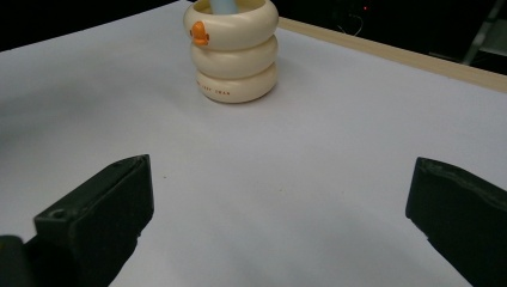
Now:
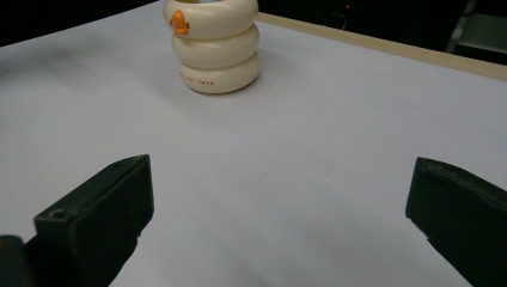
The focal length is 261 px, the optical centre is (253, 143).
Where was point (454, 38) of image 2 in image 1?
[476, 44]
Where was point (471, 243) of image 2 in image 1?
on the gripper
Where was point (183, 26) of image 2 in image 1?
[203, 37]
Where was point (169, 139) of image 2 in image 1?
[185, 148]
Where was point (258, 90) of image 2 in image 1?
[274, 100]
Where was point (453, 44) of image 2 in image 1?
[474, 51]
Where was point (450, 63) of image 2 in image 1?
[472, 78]
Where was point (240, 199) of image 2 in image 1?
[255, 214]
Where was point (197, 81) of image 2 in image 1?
[214, 91]
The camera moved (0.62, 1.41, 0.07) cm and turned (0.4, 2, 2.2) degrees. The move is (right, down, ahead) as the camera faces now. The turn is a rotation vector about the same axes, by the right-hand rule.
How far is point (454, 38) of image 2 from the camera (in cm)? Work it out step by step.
In image 1: (476, 44)
Lens distortion: small
Corrected for the turn = (476, 44) rotated by (-0.4, -2, -2.2) degrees = (456, 41)
Parallax in y = 41 - 38 = 3 px, too small to triangulate
Estimated depth ≈ 127.3 cm
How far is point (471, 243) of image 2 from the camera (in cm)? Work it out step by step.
In image 1: it moves with the camera, so can't triangulate
Estimated depth ≈ 6.7 cm
